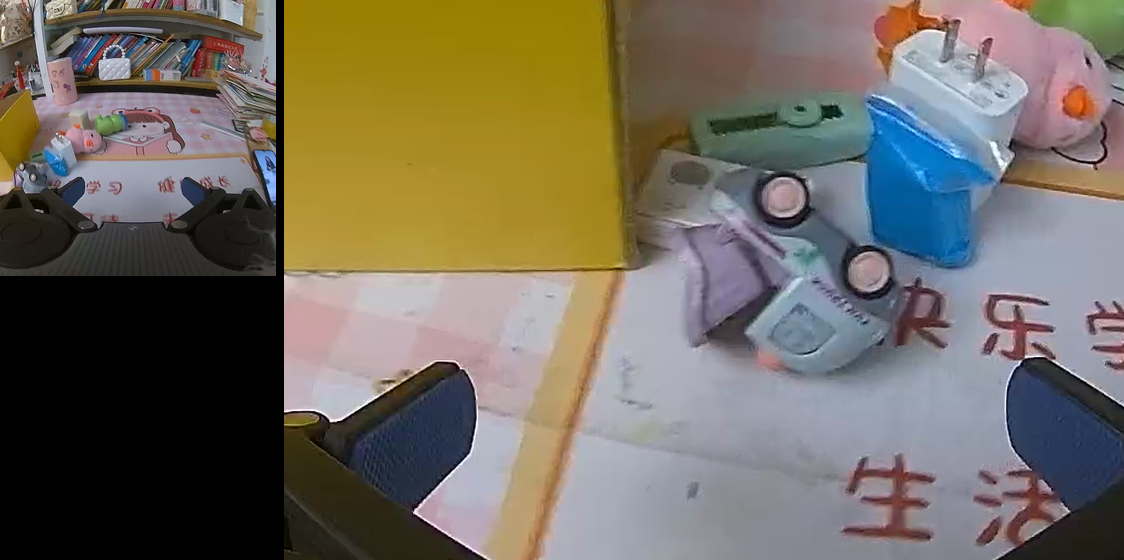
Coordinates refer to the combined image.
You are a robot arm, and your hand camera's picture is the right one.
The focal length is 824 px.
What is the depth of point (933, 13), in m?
0.36
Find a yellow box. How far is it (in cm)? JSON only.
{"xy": [303, 115], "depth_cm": 20.5}
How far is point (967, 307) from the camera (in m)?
0.26
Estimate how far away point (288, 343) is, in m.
0.23
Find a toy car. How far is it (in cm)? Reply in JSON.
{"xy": [810, 281], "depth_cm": 21.5}
